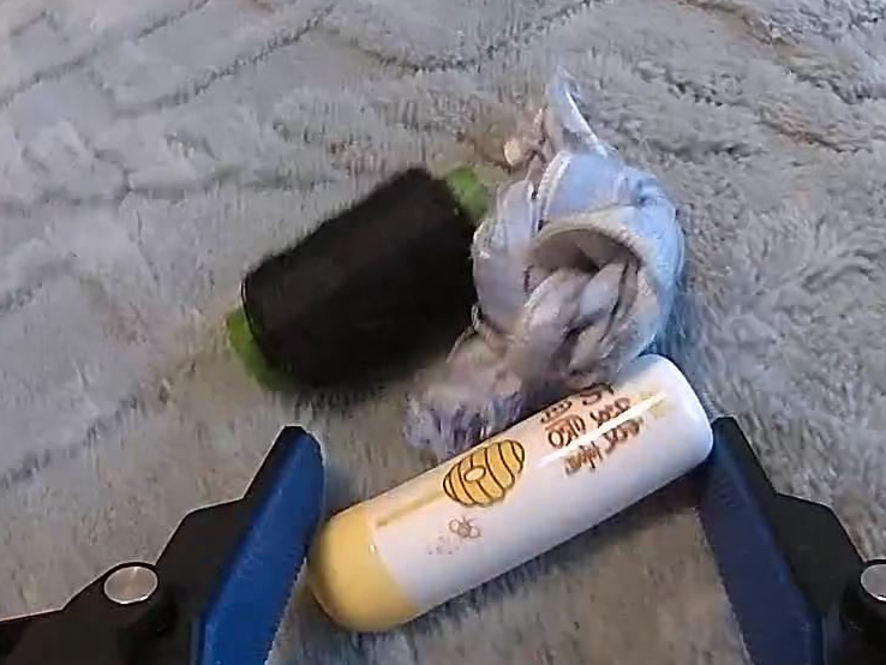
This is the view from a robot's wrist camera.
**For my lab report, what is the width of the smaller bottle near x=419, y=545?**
18 mm

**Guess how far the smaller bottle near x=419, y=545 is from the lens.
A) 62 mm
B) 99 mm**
B) 99 mm

